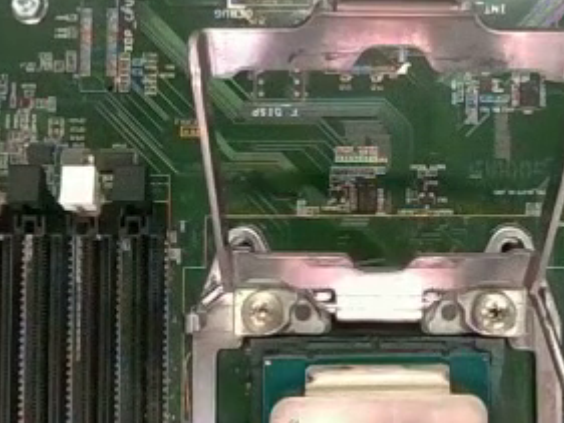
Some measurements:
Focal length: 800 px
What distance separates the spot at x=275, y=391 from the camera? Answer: 0.16 meters.
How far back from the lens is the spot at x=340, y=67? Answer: 0.17 meters.
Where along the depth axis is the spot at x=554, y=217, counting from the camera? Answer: 0.16 meters.
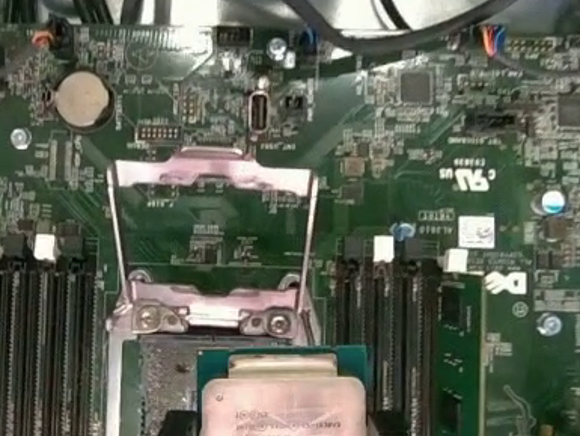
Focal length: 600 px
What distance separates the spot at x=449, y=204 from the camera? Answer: 0.22 meters.
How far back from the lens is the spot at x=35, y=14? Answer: 0.23 meters.
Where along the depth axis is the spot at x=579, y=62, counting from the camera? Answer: 0.23 meters.
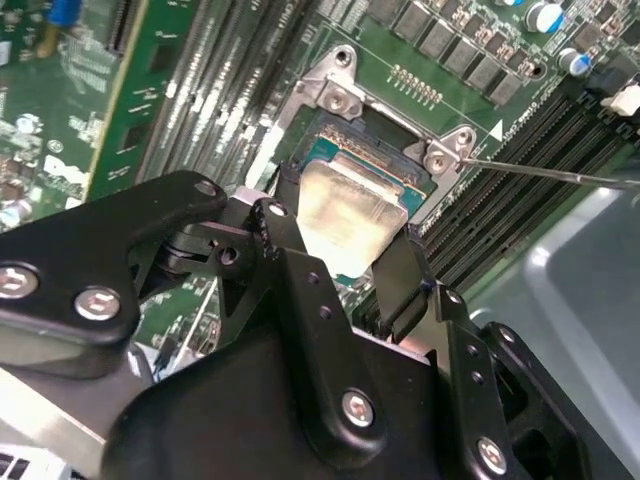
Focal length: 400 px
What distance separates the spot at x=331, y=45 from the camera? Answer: 0.14 meters.
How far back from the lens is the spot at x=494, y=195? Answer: 0.17 meters.
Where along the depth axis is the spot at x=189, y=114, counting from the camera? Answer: 0.15 meters.
